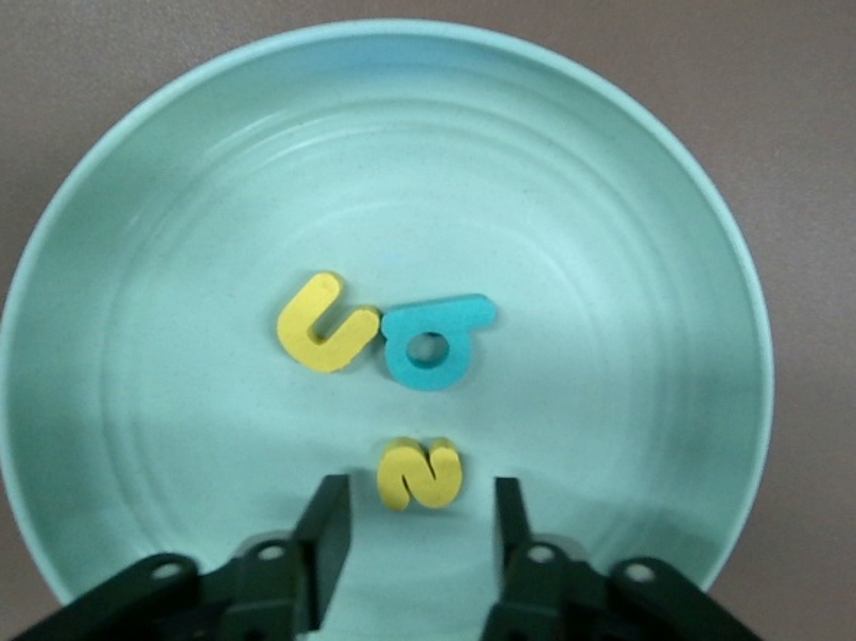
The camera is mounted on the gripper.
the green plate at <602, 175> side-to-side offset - right: 5 cm
